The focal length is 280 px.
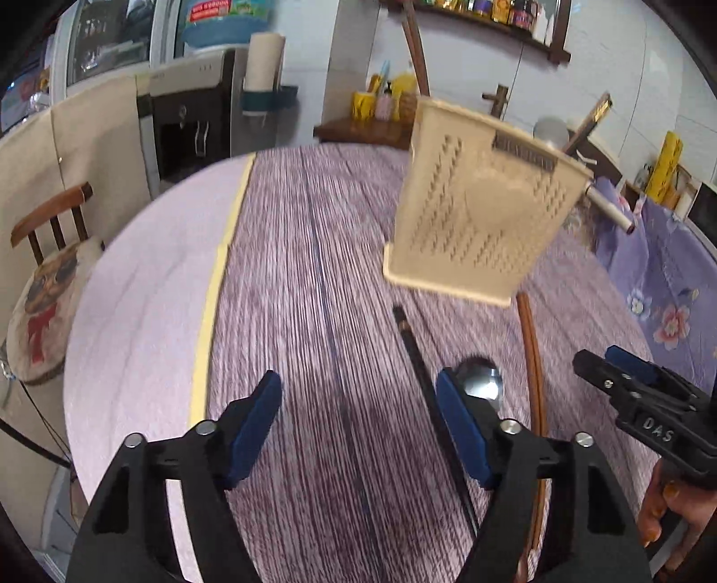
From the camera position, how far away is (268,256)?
241mm

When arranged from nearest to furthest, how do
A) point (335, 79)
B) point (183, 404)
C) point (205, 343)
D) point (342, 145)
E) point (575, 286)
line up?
point (183, 404), point (205, 343), point (575, 286), point (342, 145), point (335, 79)

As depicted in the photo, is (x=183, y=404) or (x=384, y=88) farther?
(x=384, y=88)

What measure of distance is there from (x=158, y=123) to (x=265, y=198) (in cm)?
67.0

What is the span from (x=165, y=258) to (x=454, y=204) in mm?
262

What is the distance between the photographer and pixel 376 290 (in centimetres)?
23.2

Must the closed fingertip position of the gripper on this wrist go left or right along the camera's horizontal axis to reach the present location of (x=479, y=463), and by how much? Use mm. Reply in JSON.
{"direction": "right", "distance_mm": 35}

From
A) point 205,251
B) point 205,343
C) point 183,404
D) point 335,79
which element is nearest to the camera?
point 183,404

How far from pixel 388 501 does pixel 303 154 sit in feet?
1.714

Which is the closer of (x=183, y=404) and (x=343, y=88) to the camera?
(x=183, y=404)

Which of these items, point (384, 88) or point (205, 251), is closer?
point (205, 251)

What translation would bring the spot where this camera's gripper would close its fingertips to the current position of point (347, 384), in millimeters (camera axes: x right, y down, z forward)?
(-7, 18, 39)

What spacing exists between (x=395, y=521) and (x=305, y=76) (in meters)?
0.969

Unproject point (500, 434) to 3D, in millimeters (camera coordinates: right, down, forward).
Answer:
(42, 40, 68)

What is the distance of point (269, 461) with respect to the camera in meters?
0.127

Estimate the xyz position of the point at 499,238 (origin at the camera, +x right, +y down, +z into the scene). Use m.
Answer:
(0.112, -0.050, 0.195)

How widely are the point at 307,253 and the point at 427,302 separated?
0.117m

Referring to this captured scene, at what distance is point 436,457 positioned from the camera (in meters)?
0.142

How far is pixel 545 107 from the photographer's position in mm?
713

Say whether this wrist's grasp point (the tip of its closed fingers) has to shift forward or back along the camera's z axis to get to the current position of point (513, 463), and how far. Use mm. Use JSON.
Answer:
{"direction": "back", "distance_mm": 76}

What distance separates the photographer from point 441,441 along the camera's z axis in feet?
0.490

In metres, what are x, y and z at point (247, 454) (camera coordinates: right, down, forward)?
(-0.034, 0.047, 0.069)

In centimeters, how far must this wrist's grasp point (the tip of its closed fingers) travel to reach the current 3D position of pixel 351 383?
4.4

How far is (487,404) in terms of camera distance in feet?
0.274

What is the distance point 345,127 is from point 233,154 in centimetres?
33.5

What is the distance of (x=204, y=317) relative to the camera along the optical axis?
0.183 meters

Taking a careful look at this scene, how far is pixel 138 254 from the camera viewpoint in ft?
0.702
